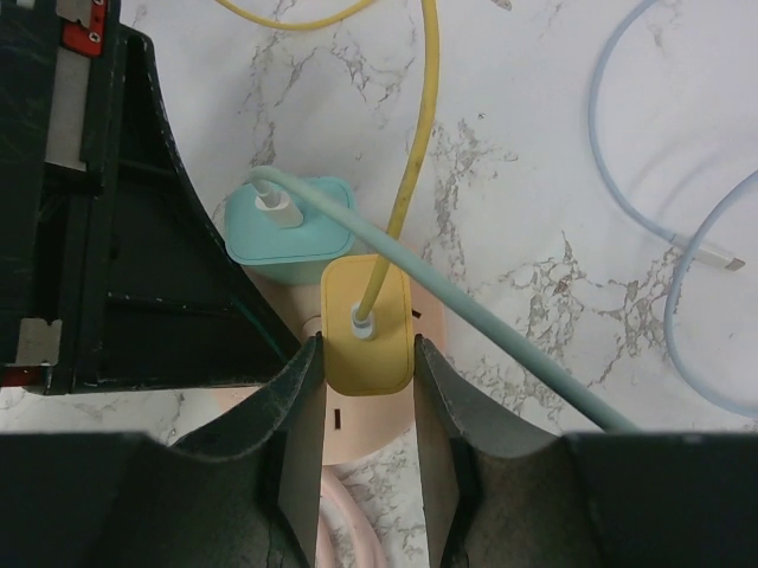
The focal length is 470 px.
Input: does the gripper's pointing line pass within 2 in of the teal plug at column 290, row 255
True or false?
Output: True
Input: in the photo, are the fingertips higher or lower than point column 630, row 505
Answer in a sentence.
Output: In the photo, the fingertips appear higher than point column 630, row 505.
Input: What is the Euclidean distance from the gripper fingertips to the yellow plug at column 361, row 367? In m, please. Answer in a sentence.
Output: The yellow plug at column 361, row 367 sits 0.014 m from the gripper's fingertips.
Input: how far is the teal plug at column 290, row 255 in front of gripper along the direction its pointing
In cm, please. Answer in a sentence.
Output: The forward distance from the fingertips along the approach axis to the teal plug at column 290, row 255 is 2.1 cm.
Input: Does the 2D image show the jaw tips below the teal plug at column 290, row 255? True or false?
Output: True.
